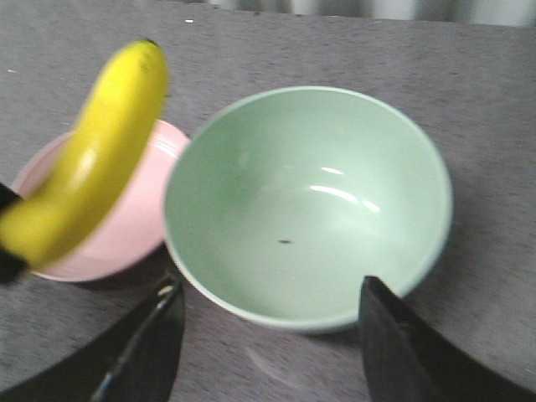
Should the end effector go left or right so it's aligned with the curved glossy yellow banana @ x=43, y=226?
left
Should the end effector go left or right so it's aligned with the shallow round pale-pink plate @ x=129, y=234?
left
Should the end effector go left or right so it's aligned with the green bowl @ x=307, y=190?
right
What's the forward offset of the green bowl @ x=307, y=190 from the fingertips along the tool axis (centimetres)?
25.2 centimetres
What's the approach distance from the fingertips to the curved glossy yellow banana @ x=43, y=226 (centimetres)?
9.2 centimetres
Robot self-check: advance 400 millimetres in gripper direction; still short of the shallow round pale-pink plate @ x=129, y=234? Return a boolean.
false
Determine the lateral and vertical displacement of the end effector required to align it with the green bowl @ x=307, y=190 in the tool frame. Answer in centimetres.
3.7 centimetres to the right / 5.9 centimetres down
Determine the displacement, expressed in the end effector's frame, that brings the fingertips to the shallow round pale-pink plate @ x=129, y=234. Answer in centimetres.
13.2 centimetres to the left / 10.5 centimetres down / 25.7 centimetres forward
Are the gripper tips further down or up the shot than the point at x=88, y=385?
up
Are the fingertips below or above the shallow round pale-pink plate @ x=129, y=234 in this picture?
below
